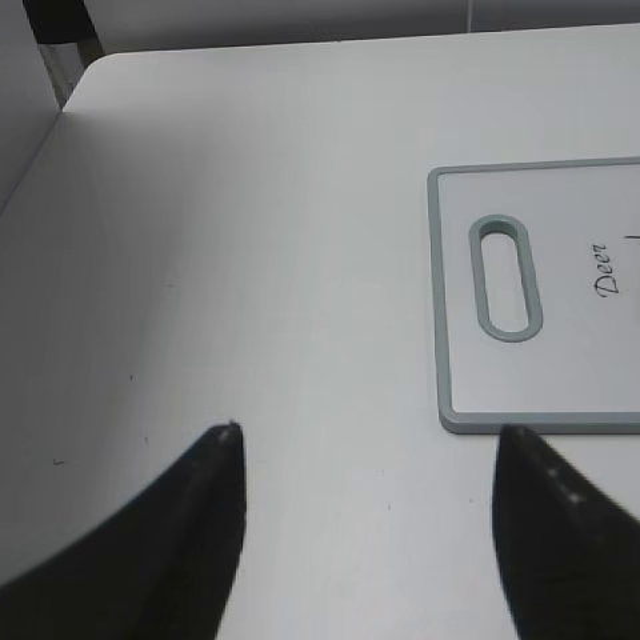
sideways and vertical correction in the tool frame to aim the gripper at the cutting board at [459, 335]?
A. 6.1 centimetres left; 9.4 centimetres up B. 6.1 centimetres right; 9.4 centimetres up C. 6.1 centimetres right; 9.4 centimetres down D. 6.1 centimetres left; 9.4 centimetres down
C
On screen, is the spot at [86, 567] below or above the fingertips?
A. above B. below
B
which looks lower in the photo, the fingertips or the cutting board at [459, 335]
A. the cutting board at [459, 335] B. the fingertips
B
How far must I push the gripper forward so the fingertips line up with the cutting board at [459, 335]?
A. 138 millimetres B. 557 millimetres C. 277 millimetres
C
